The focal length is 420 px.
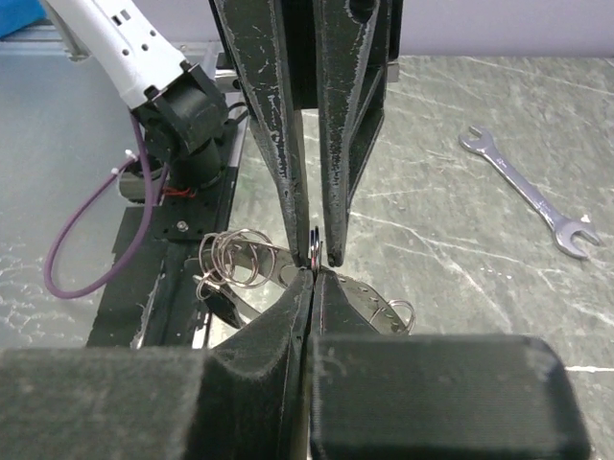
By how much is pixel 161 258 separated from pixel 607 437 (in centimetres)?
48.0

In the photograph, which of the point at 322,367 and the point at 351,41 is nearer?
the point at 322,367

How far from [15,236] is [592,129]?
767 millimetres

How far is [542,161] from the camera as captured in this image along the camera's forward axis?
1.751ft

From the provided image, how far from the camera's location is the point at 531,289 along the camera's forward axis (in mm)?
438

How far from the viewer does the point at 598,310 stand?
0.419m

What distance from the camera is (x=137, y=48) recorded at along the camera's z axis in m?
0.393

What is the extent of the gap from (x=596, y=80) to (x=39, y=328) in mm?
821

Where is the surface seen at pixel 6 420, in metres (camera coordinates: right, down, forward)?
(-0.022, 0.014, 0.032)

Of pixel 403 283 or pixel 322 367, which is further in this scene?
pixel 403 283

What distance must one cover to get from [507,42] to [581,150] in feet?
0.807

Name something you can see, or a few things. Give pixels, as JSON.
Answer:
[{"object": "keyring", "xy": [316, 251]}]

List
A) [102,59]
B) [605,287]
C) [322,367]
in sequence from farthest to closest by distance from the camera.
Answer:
[605,287]
[102,59]
[322,367]

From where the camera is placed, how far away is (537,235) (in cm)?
47.4

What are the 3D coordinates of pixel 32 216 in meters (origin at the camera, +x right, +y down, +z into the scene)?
(-0.336, -0.017, 0.529)

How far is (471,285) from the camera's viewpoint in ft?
1.460

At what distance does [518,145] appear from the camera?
55.2 cm

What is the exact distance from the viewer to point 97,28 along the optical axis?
0.378 meters
